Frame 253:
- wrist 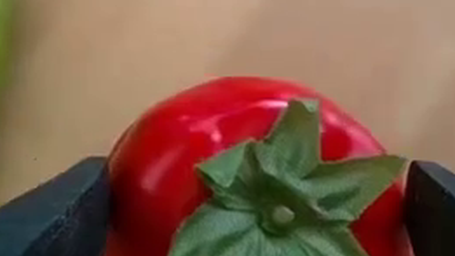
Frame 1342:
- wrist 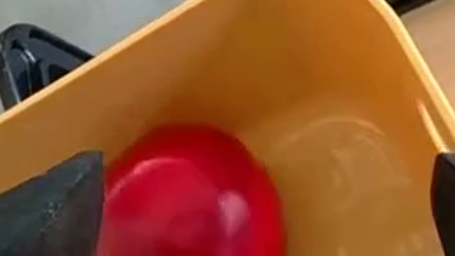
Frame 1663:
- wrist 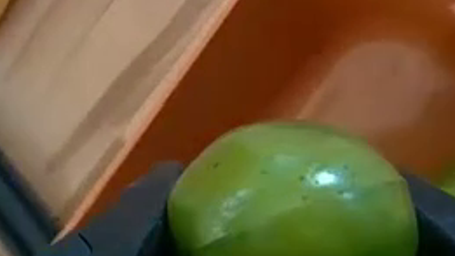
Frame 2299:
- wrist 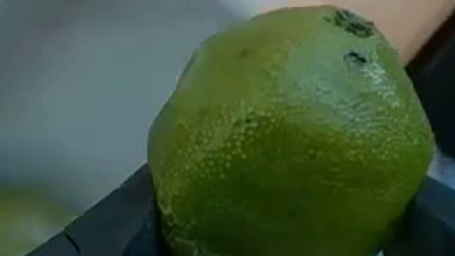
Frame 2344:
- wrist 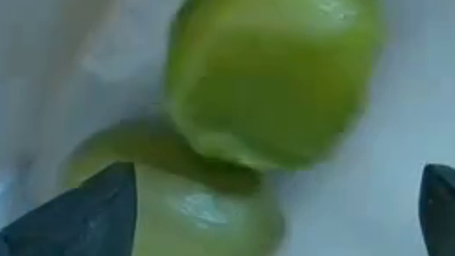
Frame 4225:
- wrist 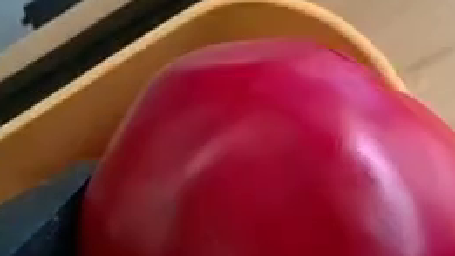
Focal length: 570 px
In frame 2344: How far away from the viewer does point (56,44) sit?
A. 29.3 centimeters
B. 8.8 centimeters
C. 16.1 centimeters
C. 16.1 centimeters
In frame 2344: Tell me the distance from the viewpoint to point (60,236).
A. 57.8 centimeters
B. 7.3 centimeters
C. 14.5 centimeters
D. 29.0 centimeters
B. 7.3 centimeters
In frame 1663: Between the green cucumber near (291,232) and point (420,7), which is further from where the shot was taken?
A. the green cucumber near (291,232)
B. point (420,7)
B. point (420,7)
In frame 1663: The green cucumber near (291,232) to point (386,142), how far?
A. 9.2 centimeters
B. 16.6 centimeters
B. 16.6 centimeters
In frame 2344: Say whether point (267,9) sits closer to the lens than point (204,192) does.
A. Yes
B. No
A. Yes
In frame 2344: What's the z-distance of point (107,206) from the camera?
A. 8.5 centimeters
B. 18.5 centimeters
A. 8.5 centimeters
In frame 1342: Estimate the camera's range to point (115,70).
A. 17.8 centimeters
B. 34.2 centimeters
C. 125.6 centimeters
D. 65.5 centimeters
A. 17.8 centimeters
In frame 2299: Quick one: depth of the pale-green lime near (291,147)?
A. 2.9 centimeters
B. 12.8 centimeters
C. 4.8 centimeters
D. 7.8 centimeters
D. 7.8 centimeters
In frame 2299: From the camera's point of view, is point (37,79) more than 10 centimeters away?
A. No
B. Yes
B. Yes
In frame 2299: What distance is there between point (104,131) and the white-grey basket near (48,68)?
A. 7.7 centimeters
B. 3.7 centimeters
B. 3.7 centimeters
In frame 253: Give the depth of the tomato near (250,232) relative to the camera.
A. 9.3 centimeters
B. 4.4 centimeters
A. 9.3 centimeters
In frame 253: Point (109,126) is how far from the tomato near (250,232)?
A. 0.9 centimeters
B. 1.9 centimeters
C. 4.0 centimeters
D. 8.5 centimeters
D. 8.5 centimeters
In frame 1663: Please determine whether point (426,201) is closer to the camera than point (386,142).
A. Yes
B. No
A. Yes
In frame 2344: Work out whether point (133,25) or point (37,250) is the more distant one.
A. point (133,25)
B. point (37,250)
A. point (133,25)
